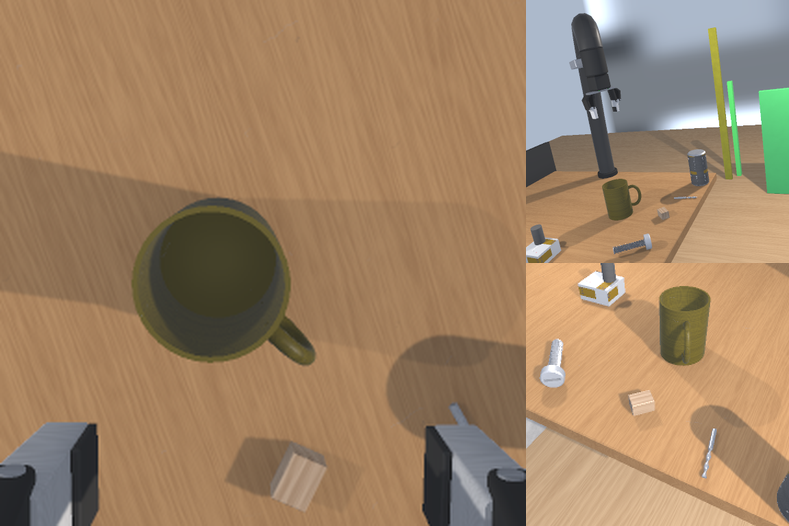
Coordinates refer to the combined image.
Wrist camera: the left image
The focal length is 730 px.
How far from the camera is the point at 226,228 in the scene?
47.6cm

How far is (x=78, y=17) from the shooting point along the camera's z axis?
460mm

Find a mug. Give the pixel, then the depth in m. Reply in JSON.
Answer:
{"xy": [217, 286], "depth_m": 0.481}

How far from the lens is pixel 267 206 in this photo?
479 millimetres

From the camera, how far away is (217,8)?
1.516 feet

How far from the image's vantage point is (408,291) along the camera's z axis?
0.489 metres

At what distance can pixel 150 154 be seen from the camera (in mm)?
473

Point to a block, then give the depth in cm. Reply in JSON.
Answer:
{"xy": [297, 476], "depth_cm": 47.9}

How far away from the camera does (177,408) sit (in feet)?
1.622

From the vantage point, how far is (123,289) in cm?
48.3

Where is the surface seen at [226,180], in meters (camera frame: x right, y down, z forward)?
(-0.023, -0.053, 0.476)
